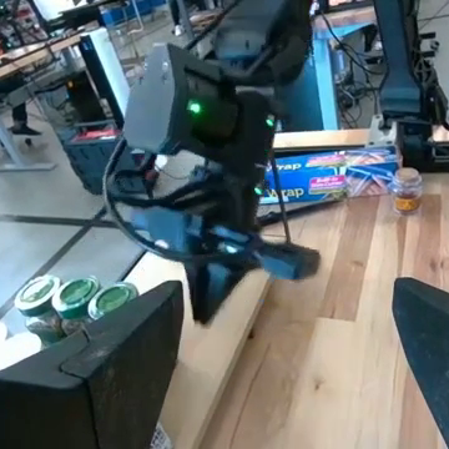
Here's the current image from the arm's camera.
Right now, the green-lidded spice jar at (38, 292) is 342 mm from the gripper tips.
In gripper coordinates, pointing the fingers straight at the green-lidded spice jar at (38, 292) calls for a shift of 208 mm to the left and 132 mm down.
